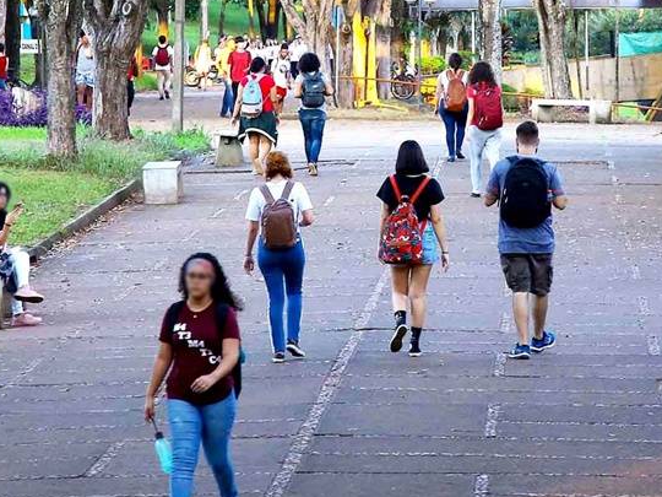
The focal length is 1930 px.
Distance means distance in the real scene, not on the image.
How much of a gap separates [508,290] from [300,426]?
19.7 ft

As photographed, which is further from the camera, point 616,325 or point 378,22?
point 378,22

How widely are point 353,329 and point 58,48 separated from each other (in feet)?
42.6

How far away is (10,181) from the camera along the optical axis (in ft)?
82.3

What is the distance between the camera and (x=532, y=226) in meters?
13.8

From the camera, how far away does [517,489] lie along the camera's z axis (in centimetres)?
1039

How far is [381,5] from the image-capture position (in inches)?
1740

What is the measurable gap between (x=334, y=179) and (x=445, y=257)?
12.1 metres

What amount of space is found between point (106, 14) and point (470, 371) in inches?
665

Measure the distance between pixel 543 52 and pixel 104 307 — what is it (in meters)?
27.6

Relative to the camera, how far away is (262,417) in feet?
40.2

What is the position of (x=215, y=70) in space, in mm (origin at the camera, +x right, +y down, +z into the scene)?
(-4148, -6366, 69237)

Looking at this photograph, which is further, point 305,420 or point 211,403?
point 305,420

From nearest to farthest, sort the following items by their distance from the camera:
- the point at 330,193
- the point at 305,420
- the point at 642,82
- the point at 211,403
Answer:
the point at 211,403
the point at 305,420
the point at 330,193
the point at 642,82

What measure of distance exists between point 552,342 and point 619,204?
9171 mm

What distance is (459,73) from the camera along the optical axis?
26546 millimetres

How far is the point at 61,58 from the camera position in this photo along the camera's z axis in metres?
27.3

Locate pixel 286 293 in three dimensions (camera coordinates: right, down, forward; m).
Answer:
(-0.33, 0.34, 14.27)

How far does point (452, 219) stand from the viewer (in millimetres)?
22036

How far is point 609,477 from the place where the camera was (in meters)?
10.6

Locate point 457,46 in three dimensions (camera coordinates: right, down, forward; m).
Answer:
(4.97, -7.91, 75.50)

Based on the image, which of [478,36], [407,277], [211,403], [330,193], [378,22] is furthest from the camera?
[478,36]
